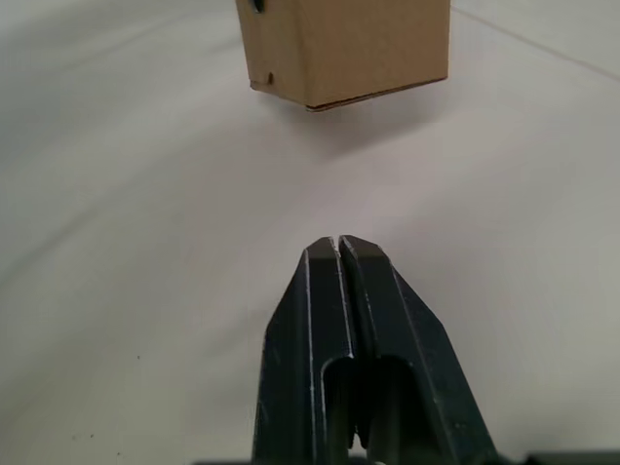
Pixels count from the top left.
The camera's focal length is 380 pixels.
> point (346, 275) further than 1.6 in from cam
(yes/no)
yes
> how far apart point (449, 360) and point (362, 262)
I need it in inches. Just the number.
0.9
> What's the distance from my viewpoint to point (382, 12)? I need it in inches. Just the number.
6.1
